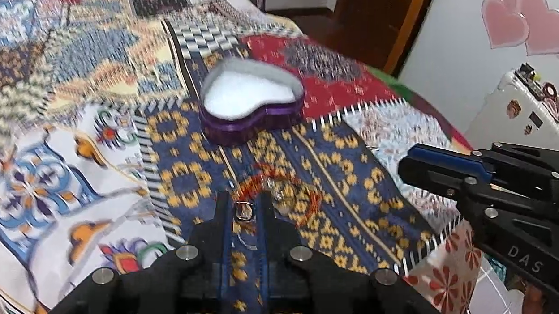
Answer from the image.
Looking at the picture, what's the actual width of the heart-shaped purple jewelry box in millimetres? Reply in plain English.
Something like 94 millimeters.
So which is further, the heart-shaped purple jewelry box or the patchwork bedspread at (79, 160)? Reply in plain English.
The heart-shaped purple jewelry box is the farther one.
